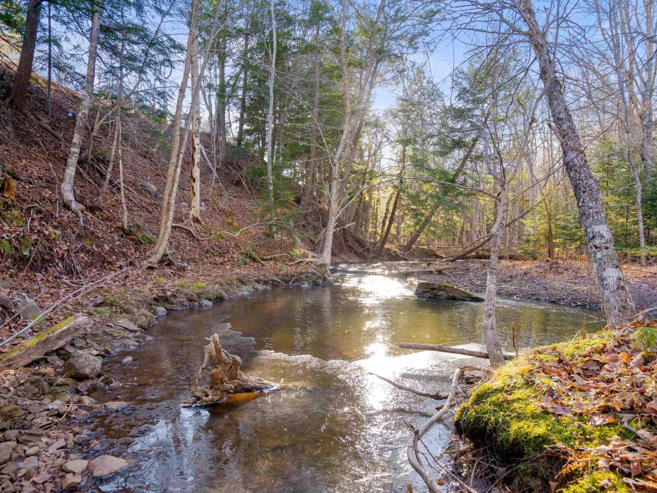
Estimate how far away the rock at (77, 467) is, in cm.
300.2
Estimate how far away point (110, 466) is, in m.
3.08
